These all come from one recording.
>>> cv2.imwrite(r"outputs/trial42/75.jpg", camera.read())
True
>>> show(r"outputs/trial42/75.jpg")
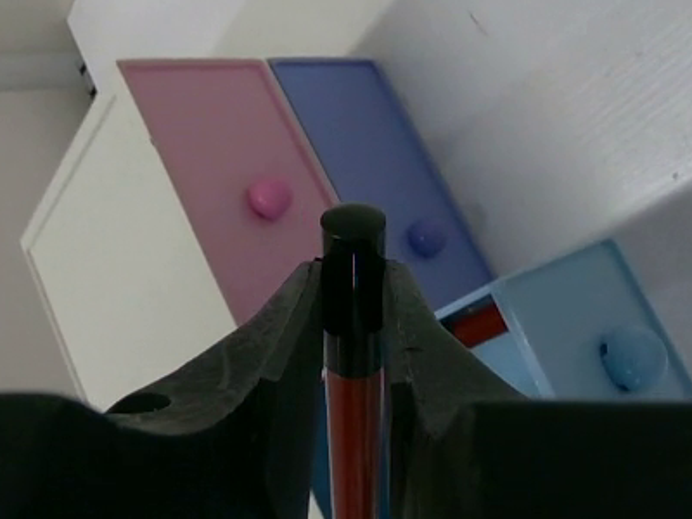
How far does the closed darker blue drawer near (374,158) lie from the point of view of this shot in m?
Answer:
0.352
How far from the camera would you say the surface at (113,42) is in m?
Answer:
0.609
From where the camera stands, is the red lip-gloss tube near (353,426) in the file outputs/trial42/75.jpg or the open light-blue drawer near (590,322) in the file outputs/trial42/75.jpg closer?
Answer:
red lip-gloss tube
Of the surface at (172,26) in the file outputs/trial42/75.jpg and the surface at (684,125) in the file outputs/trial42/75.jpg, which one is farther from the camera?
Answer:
surface at (172,26) in the file outputs/trial42/75.jpg
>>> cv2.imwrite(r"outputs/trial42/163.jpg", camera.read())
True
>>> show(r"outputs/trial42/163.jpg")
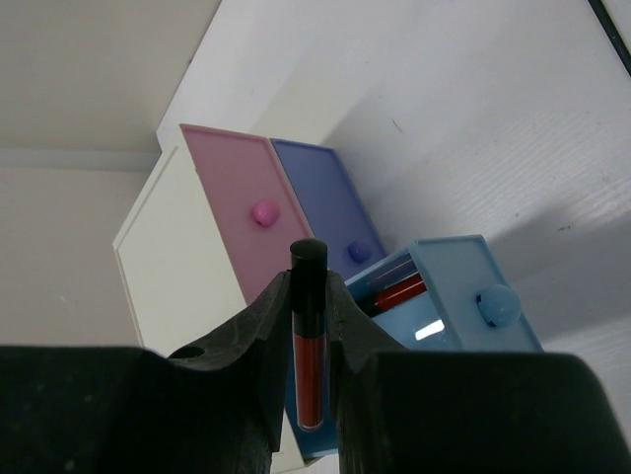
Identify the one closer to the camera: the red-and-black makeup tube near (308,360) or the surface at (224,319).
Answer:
red-and-black makeup tube near (308,360)
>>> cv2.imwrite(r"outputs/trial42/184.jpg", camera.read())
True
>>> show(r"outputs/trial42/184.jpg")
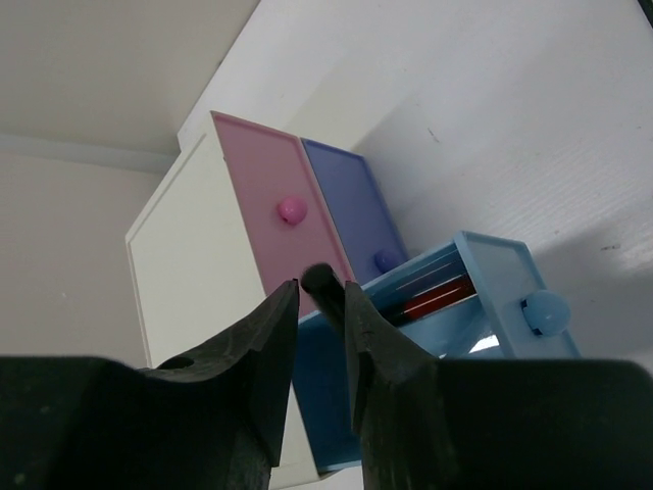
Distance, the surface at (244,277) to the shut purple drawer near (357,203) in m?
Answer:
0.134
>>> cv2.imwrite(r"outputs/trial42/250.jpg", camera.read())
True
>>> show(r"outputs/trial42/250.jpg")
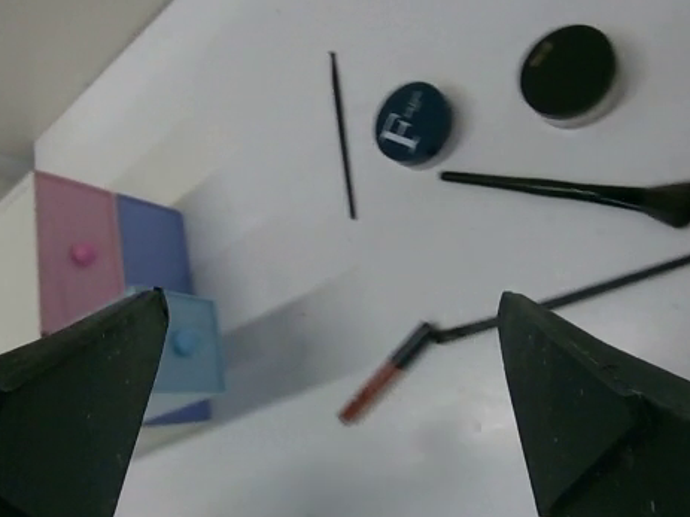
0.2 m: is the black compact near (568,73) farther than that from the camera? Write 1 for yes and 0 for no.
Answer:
1
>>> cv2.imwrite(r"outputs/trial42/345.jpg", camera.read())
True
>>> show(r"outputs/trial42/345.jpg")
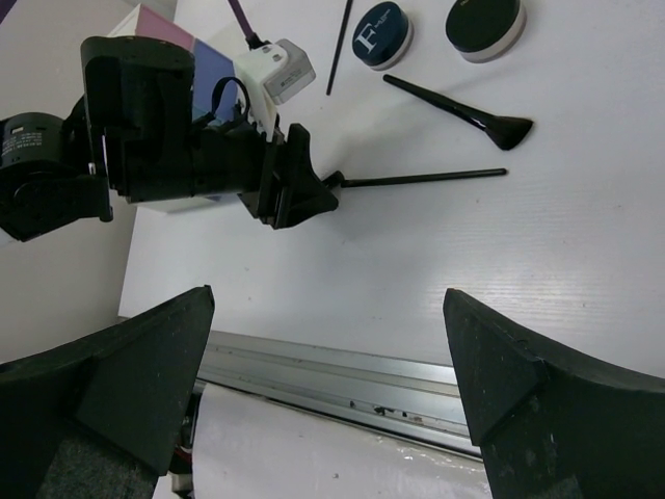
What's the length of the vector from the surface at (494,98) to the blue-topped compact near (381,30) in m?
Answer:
0.149
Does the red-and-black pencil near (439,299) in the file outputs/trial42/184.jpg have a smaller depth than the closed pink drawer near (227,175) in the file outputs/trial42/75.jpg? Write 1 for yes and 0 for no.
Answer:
1
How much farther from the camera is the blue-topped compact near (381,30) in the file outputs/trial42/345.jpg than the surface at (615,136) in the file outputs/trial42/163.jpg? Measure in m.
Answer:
0.190
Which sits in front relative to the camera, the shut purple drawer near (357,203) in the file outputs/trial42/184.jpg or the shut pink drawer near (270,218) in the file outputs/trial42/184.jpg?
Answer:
shut pink drawer
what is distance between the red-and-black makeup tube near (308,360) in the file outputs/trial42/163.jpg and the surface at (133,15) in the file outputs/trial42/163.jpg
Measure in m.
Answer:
0.507
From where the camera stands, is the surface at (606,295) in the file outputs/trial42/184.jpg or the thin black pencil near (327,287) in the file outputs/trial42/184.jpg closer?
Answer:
thin black pencil near (327,287) in the file outputs/trial42/184.jpg
